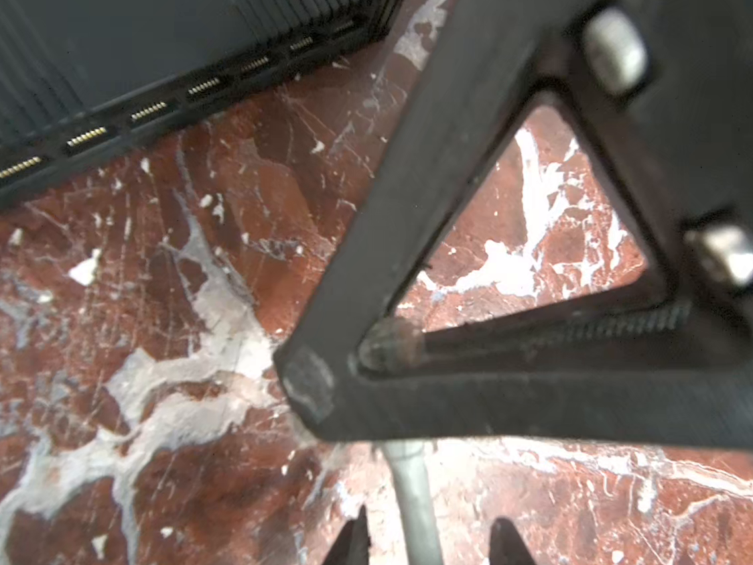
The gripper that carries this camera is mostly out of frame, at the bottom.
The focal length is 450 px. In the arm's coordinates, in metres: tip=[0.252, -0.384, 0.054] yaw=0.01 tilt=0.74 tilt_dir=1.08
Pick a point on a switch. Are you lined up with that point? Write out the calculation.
Switch: pixel (67, 27)
Going straight down, the gripper lands at: (366, 497)
Gap right in the picture ≈ -0.074 m
Gap up in the picture ≈ 0.099 m
Picture right, in the arm's axes = (cos(yaw), sin(yaw)) = (cos(0.01), sin(0.01)) = (1.000, 0.010)
Picture up, in the arm's axes = (-sin(yaw), cos(yaw)) = (-0.010, 1.000)
Move = gap right × picture right + gap up × picture up = -0.074 × (1.000, 0.010) + 0.099 × (-0.010, 1.000) = (-0.075, 0.098) m
Target = tip + move = (0.252, -0.384) + (-0.075, 0.098) = (0.177, -0.286) m
Length of the move = √((-0.075)² + 0.098²) = 0.123 m
Lined up (within 0.02 m)? 0.123 ≥ 0.02, so no
